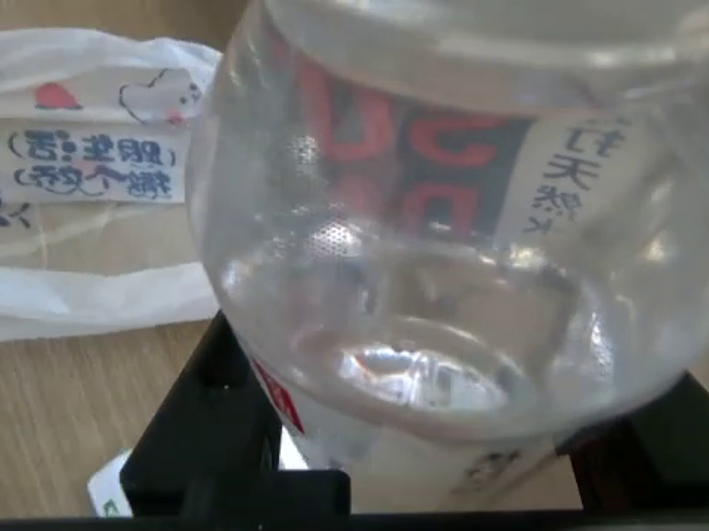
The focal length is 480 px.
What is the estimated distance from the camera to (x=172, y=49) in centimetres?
39.0

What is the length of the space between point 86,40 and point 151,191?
0.12 m

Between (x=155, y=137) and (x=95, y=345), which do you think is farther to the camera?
(x=155, y=137)

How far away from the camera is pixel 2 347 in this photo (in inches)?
11.15

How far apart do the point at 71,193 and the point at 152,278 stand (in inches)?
5.29

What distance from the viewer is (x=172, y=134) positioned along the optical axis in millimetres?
419

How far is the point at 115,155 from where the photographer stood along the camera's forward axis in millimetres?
390

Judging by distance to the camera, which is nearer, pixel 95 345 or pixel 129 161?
pixel 95 345

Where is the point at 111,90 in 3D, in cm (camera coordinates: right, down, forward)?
(-19.7, -14.2, 39.3)

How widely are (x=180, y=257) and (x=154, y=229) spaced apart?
3.3cm

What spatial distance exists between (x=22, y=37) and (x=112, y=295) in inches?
9.40

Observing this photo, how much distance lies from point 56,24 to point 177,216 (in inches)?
8.47

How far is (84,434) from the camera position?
0.928 feet

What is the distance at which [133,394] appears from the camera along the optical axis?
308mm

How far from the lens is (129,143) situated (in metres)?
0.40

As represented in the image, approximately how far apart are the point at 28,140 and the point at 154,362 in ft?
0.62

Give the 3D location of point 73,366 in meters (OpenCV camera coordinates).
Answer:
(-0.172, 0.062, 0.297)

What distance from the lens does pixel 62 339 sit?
11.83 inches

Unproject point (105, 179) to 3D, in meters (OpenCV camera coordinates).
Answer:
(-0.192, -0.067, 0.374)

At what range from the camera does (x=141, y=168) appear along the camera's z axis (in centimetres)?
39.8
